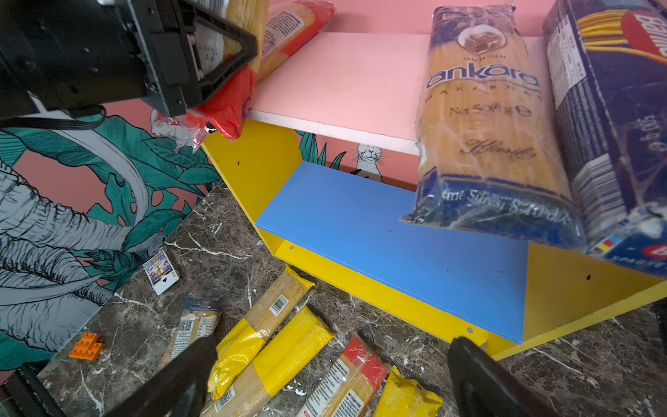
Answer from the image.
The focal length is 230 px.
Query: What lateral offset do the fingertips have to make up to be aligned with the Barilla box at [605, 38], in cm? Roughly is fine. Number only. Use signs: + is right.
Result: 18
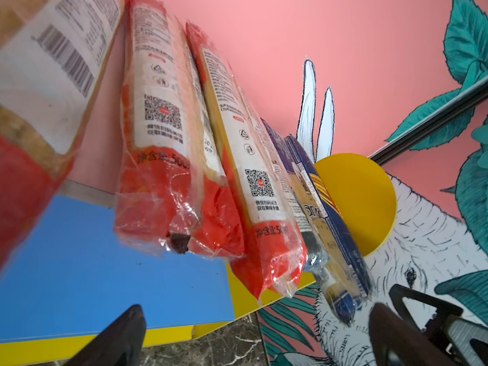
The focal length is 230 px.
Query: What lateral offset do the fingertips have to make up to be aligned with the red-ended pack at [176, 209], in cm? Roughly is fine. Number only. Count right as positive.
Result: -4
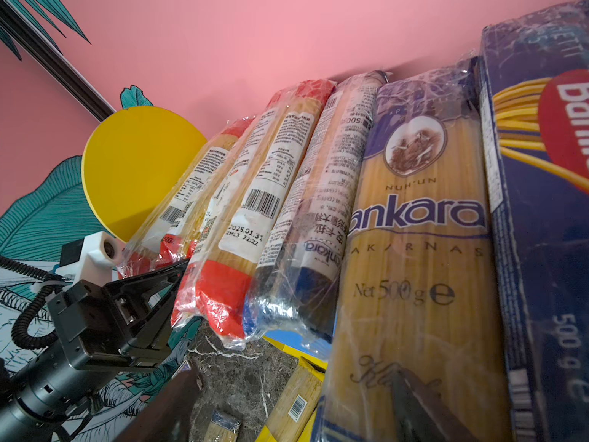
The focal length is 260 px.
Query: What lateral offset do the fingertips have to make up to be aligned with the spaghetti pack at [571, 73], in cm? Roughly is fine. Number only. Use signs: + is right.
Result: 14
